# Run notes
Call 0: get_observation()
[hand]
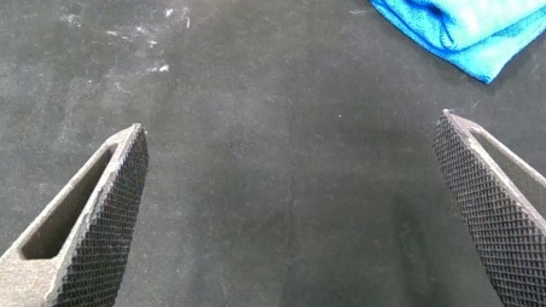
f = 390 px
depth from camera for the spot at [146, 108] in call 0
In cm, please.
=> I'd say 21.7 centimeters.
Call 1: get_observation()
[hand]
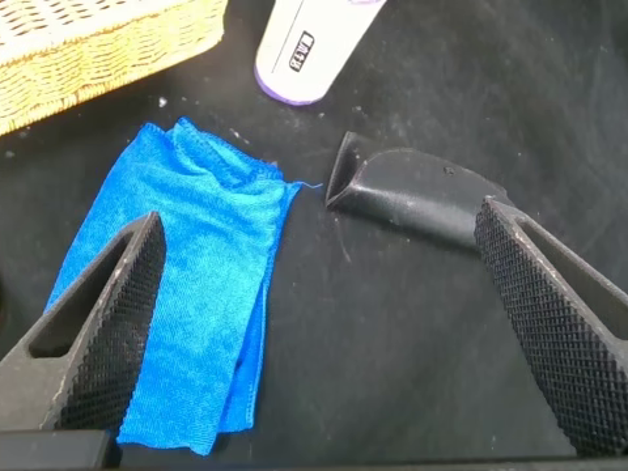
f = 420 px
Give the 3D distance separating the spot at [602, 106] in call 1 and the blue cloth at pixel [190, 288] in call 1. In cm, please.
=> roughly 51.6 centimeters
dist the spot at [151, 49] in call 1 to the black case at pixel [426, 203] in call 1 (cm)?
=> 21.9 centimeters or so.
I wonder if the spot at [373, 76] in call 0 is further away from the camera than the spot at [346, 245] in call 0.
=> yes
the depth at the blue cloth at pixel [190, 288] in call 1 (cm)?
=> The depth is 23.8 centimeters.
